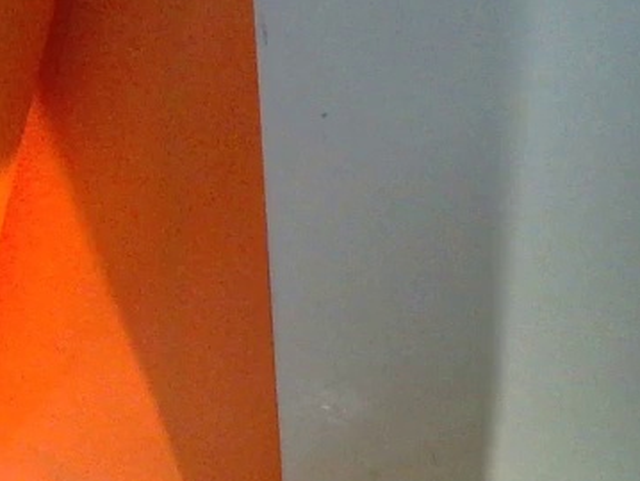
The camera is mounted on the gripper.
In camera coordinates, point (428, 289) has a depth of 7.0 centimetres.
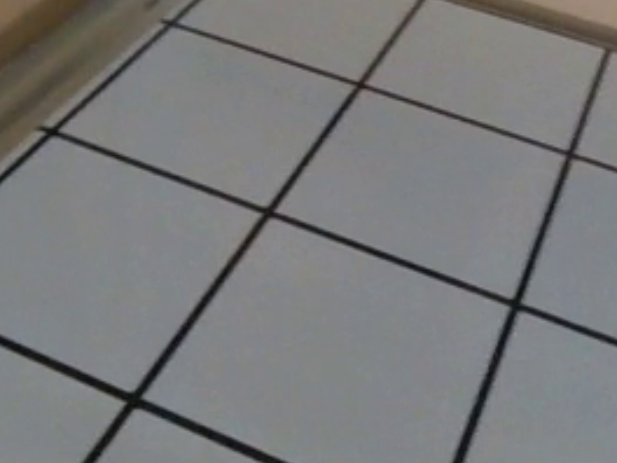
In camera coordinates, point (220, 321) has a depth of 31.6 centimetres.
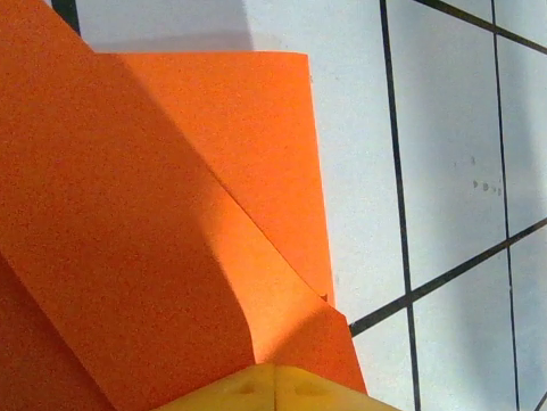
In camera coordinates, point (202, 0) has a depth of 9.1 centimetres.
